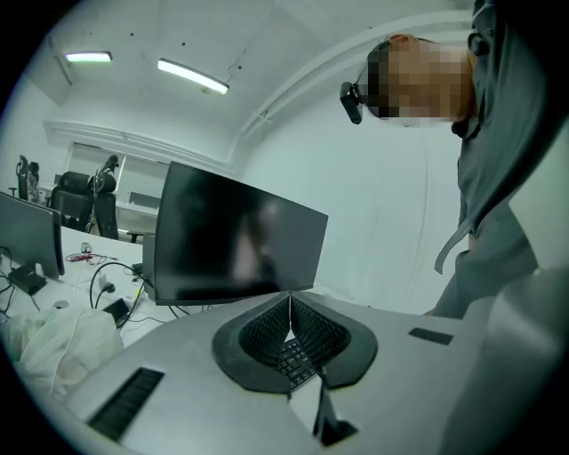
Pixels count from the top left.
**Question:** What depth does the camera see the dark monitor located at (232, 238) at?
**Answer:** 34.9 cm

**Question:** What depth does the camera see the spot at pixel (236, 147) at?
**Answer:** 240.8 cm

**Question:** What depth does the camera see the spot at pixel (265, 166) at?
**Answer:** 190.3 cm

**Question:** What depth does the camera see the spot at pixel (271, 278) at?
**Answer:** 45.5 cm

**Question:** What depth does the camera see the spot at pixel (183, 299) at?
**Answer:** 28.2 cm

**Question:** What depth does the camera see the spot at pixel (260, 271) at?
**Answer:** 42.3 cm

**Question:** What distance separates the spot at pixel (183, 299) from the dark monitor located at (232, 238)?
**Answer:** 21.8 cm

